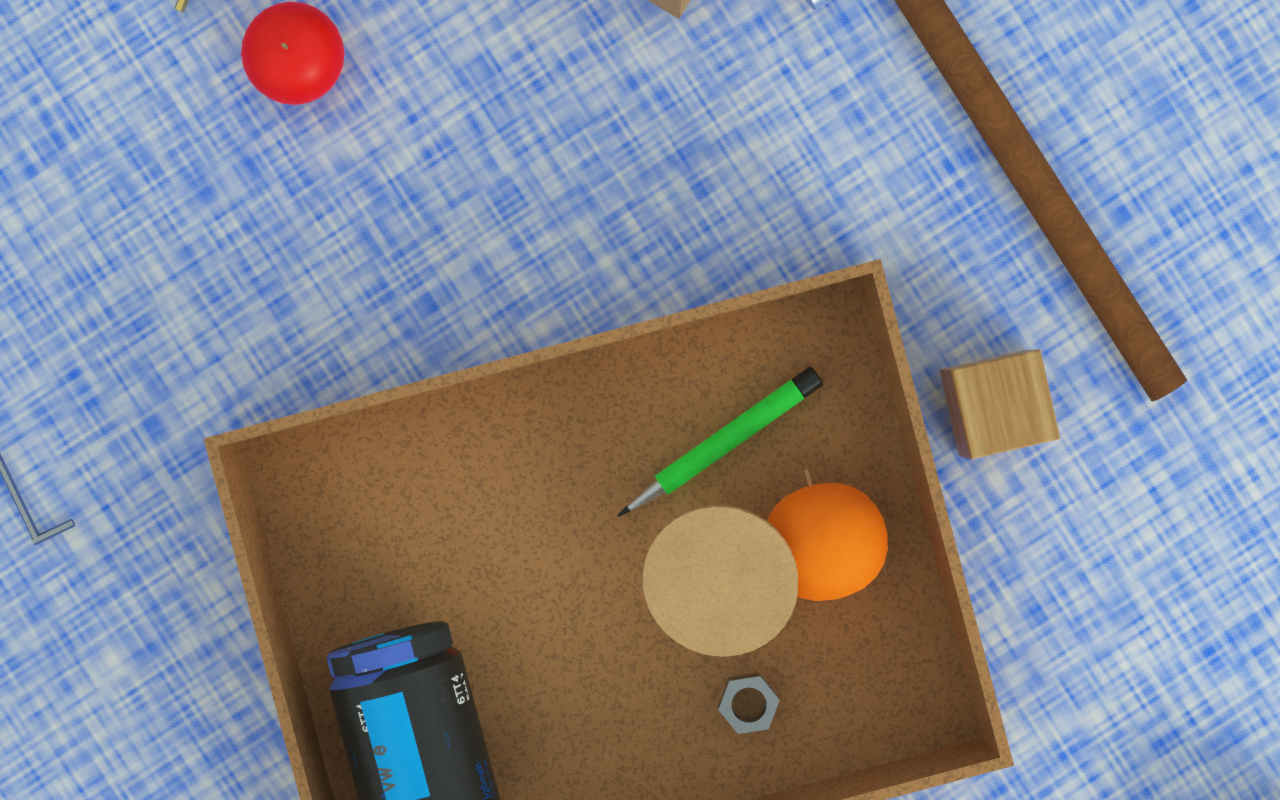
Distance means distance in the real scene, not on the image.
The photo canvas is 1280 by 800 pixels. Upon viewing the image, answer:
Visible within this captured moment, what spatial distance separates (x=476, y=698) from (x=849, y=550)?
0.25 metres

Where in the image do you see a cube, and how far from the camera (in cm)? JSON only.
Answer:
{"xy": [1000, 404], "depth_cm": 139.8}

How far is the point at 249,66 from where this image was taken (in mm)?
1404

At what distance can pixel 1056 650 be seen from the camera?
1454mm

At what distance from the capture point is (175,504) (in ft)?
4.76

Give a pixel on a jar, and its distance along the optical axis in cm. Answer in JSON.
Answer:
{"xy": [410, 717], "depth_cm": 137.2}

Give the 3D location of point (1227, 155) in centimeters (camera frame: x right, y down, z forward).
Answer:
(35.3, -14.7, 144.9)

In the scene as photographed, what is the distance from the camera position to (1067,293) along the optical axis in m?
1.45

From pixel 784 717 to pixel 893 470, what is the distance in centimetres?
16.3

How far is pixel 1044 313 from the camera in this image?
4.760 feet

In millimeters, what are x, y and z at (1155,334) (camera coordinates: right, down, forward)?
(306, -39, 1430)

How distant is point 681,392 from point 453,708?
23.3 centimetres

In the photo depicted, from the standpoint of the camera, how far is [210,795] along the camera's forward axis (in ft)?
4.78

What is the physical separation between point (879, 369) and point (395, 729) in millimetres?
358

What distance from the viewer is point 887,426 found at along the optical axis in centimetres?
144.9

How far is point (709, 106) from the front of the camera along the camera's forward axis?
1.45m
